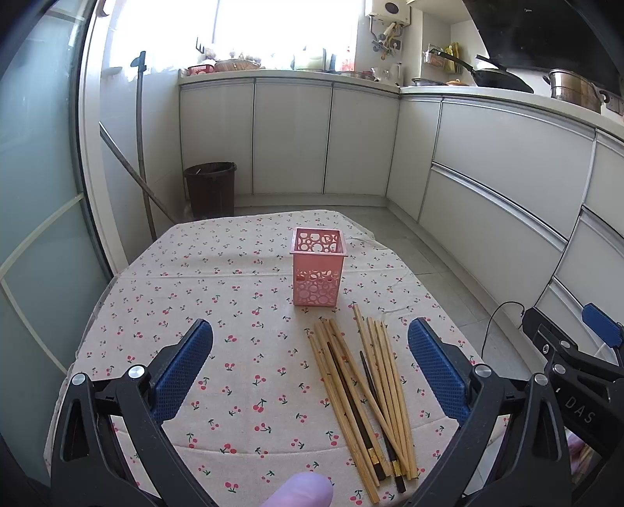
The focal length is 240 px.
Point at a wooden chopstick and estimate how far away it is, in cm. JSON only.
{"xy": [328, 381], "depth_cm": 26.2}
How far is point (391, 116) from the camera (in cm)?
115.8
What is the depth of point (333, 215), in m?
0.666
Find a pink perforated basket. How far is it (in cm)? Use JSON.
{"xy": [315, 263], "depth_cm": 32.8}
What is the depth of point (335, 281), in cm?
34.6
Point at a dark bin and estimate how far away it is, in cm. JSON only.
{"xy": [209, 182], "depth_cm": 93.7}
